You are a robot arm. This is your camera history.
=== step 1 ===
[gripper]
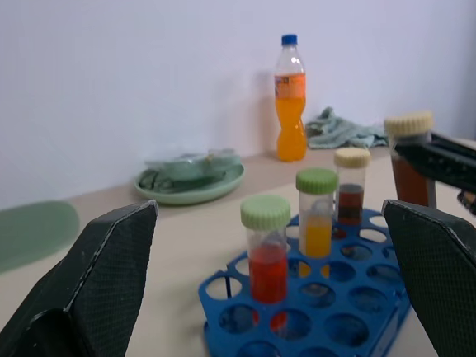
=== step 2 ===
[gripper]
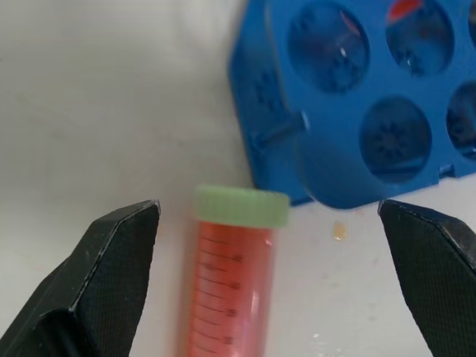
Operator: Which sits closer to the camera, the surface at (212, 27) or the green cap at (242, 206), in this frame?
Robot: the green cap at (242, 206)
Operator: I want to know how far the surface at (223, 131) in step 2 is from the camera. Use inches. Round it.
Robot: 5 inches
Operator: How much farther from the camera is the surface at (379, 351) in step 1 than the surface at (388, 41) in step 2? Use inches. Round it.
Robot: 4 inches
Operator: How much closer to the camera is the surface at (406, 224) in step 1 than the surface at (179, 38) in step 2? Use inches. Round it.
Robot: 2 inches
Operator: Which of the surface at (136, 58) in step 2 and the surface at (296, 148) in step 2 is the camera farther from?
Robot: the surface at (136, 58) in step 2
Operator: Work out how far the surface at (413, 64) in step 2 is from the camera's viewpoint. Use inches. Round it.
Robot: 5 inches
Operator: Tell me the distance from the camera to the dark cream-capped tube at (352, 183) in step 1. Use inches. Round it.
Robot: 12 inches
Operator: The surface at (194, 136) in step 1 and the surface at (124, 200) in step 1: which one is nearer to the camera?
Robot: the surface at (124, 200) in step 1
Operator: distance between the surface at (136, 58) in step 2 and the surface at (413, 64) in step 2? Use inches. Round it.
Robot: 4 inches
